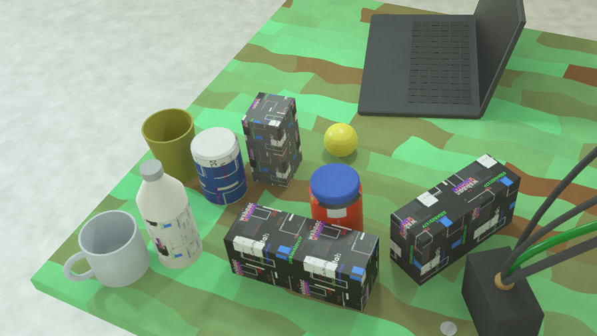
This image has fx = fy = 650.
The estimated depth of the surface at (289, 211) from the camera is 102.5 cm.
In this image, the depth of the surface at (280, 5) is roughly 287.8 cm.
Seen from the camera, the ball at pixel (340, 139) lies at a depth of 106.0 cm.
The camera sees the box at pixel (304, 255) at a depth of 86.0 cm.
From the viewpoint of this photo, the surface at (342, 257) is 85.3 cm away.
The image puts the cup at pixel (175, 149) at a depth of 102.5 cm.
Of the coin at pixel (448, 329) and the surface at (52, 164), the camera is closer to the coin at pixel (448, 329).
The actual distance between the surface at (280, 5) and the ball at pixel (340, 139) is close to 194.5 cm.
